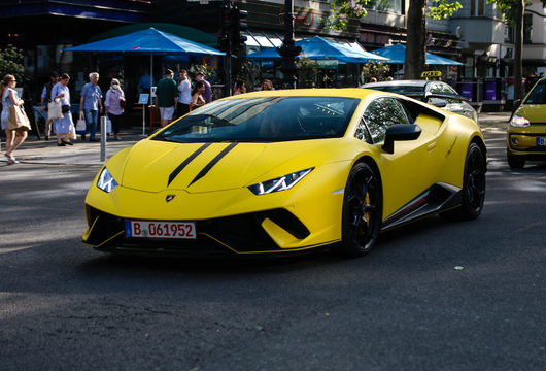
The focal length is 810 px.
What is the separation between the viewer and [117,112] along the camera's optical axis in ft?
71.6

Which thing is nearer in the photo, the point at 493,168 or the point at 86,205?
the point at 86,205

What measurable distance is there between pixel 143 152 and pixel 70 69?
22.2 m

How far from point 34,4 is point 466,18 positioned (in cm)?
3373

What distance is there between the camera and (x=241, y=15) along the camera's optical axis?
19.6 m

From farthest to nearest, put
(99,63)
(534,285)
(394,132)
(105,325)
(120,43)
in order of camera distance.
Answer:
(99,63) > (120,43) > (394,132) > (534,285) > (105,325)

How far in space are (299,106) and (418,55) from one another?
73.3 feet

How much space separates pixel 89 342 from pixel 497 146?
1718 cm

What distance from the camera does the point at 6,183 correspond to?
11.9 metres

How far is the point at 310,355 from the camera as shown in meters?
3.71

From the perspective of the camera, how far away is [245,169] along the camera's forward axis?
17.9 feet

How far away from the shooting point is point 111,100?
71.1 ft

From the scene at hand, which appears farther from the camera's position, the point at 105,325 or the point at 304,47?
the point at 304,47

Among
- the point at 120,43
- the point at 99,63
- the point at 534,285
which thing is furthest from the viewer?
the point at 99,63

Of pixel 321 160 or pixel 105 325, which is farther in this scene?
pixel 321 160

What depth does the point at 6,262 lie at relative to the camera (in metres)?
5.96

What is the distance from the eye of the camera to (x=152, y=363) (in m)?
3.61

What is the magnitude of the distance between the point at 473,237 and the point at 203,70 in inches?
808

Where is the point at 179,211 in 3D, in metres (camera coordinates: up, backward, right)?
(-0.17, -5.27, -0.61)

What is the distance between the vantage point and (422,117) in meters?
7.49

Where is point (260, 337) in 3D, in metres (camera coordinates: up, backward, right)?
(-0.74, -3.98, -0.06)

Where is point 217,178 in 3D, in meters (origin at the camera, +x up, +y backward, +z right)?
(0.04, -5.42, -0.37)

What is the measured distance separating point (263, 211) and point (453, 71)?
1868 inches
